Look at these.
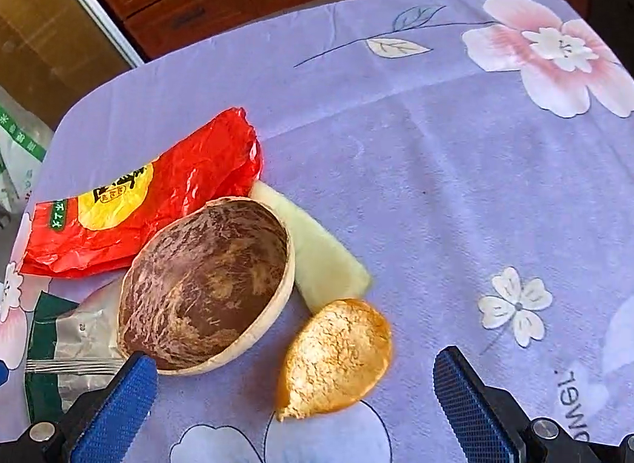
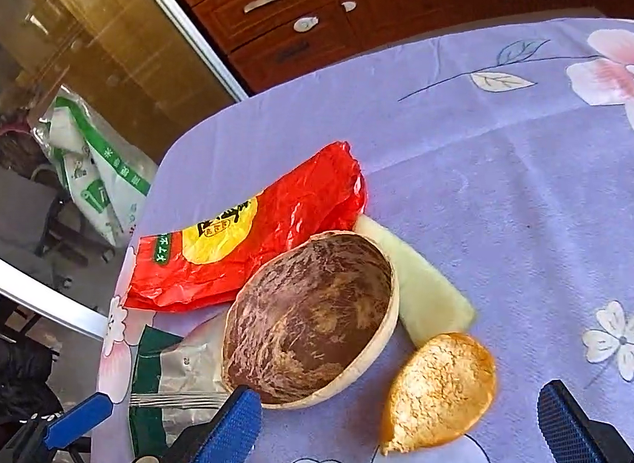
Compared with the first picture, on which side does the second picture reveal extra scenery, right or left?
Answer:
left
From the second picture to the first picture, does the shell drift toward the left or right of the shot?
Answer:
left
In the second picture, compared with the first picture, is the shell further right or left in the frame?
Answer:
right
